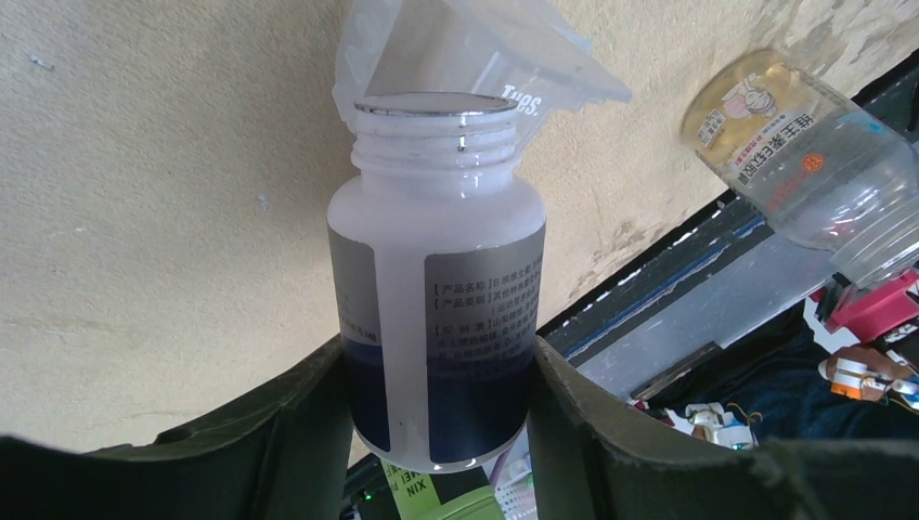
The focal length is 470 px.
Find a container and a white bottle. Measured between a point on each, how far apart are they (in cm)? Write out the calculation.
Container: at (809, 157), depth: about 16.9 cm
White bottle: at (435, 219), depth: about 9.0 cm
Gap across the image: about 13.5 cm
Depth gap = 16.9 - 9.0 = 7.9 cm
Distance = sqrt(gap across the image^2 + depth gap^2) = sqrt(13.5^2 + 7.9^2) = 15.6 cm
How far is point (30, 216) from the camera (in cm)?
11.4
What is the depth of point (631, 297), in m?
0.357
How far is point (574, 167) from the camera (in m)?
0.201
